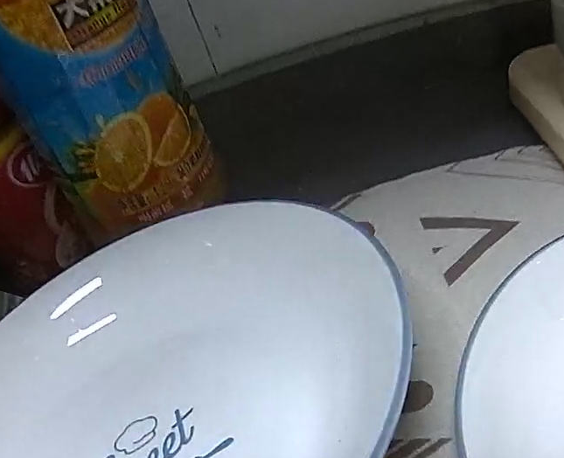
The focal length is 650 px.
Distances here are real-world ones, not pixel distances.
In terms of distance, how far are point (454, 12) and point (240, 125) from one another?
14.6 cm

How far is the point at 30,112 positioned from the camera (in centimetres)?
27.8

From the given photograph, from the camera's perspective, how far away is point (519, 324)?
0.728ft

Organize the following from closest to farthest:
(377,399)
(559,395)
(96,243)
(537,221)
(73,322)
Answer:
(377,399), (559,395), (73,322), (537,221), (96,243)

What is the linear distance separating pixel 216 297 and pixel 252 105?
17.9cm

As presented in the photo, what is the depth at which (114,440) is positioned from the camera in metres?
0.20

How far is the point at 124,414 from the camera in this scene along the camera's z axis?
0.21 metres

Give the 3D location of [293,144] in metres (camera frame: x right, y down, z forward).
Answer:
(0.006, -0.048, 0.365)

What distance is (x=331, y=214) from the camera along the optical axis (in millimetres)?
201

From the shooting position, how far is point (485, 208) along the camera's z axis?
29.9 centimetres

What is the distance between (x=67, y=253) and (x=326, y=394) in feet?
0.74

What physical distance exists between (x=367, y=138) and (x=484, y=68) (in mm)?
88

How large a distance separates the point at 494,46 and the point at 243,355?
267 mm

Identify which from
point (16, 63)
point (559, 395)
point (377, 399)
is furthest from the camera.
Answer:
point (16, 63)

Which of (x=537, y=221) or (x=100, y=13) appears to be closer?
(x=100, y=13)

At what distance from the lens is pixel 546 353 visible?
0.22m

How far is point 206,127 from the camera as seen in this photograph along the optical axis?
0.37m

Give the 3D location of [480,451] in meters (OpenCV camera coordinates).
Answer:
(0.062, 0.068, 0.187)

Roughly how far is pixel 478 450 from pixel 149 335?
11.9 centimetres

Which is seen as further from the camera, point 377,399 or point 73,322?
point 73,322

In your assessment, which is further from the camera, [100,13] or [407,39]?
[407,39]

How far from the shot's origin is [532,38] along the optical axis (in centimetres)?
36.9

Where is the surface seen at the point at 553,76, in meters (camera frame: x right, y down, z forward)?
(0.146, -0.089, 0.332)
